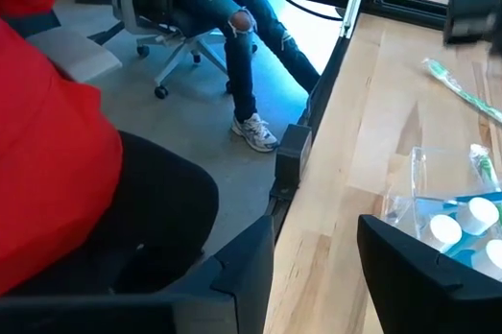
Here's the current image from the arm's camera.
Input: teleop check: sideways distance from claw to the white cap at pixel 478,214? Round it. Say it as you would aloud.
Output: right: thirteen centimetres
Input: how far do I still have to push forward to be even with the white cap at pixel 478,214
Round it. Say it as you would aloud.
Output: eleven centimetres
